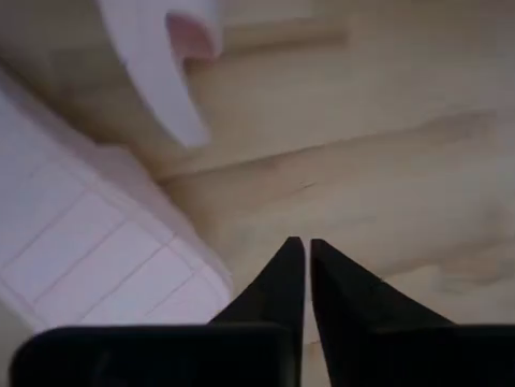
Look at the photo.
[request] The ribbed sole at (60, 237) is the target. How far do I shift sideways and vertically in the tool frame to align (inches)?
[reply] Go 5.3 inches to the left and 1.3 inches down.
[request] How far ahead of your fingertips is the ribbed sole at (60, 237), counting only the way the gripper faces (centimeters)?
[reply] 8.2 centimeters.
